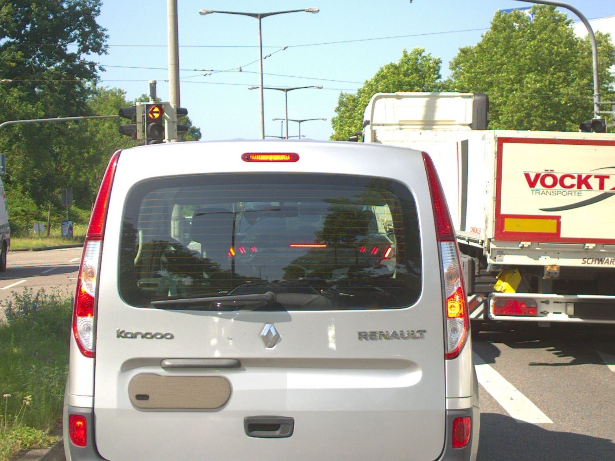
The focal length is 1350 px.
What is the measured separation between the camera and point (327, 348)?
209 inches

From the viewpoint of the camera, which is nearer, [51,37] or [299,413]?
[299,413]

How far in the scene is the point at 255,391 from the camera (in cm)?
533

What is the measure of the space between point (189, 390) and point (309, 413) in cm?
51

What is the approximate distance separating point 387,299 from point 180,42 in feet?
62.3

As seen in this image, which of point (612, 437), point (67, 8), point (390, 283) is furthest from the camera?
point (67, 8)

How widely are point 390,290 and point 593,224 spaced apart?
25.4 feet

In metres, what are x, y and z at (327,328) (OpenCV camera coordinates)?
(0.08, 0.38, 5.33)

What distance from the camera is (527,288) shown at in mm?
13197

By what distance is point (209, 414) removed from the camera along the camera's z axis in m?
5.34

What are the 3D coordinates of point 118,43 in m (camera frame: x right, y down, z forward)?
(-10.52, -10.30, 74.71)

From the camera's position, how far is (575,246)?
12.4 metres

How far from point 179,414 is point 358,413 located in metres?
0.72

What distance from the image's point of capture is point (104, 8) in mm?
75931

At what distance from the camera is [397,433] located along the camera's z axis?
17.6 ft

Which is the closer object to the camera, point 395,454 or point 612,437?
point 395,454

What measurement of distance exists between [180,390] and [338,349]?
0.69 metres

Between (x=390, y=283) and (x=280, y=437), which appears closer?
(x=280, y=437)

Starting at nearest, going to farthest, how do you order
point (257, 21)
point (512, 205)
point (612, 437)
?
point (612, 437)
point (512, 205)
point (257, 21)

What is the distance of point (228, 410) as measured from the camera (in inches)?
216

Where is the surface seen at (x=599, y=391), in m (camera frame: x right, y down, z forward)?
(2.46, 1.35, 11.39)

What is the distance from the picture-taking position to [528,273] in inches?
519

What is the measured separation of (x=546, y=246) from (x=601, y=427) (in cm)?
327
